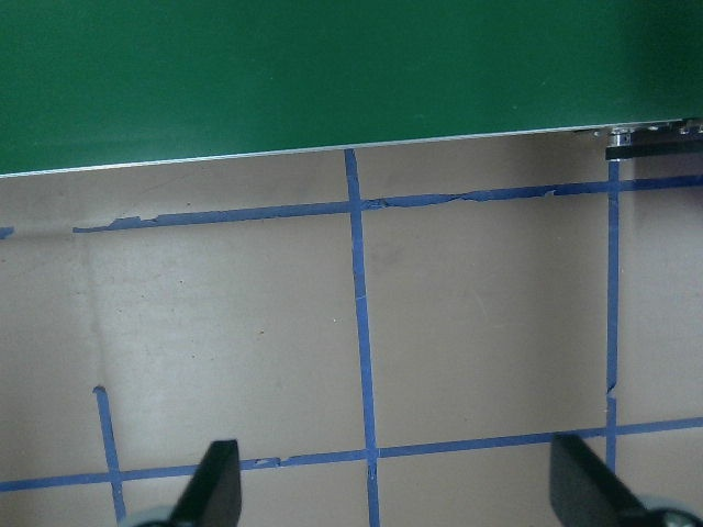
Q1. How far away from the viewer does the point at <357, 455> sit, in cm? Number only.
A1. 49.4

Q2. How far away from the viewer does the point at <158, 34> sit, in cm? Number only.
A2. 36.2

Q3. How far away from the viewer does the point at <542, 392> sit, in cm? Number only.
A3. 49.3

Q4. How far away from the viewer does the point at <414, 244> sit, in cm? Number only.
A4. 46.4

Q5. How far away from the viewer does the point at <592, 387> sit, in cm? Number only.
A5. 49.5

Q6. How far away from the viewer does the point at <355, 53> sit, in cm? Number only.
A6. 36.9

